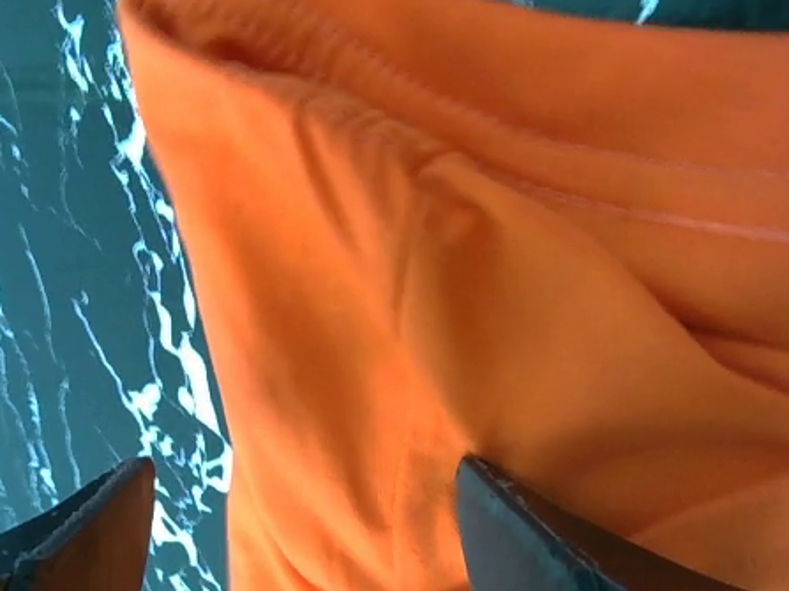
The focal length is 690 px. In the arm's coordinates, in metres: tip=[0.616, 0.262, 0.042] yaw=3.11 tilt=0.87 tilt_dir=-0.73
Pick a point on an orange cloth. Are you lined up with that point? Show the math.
Orange cloth: at (555, 246)
Going straight down, the gripper lands at: (334, 452)
Gap right in the picture: about 0.044 m
Gap up in the picture: about 0.050 m
Picture right, in the arm's axes = (cos(yaw), sin(yaw)) = (cos(3.11), sin(3.11)) = (-1.000, 0.032)
Picture up, in the arm's axes = (-sin(yaw), cos(yaw)) = (-0.032, -1.000)
Move = gap right * picture right + gap up * picture up = 0.044 * (-1.000, 0.032) + 0.050 * (-0.032, -1.000) = (-0.046, -0.049) m
New position = tip + move = (0.616, 0.262) + (-0.046, -0.049) = (0.570, 0.213) m
Distance to move = sqrt((-0.046)^2 + (-0.049)^2) = 0.067 m
Lined up (within 0.02 m)? 0.067 >= 0.02, so no
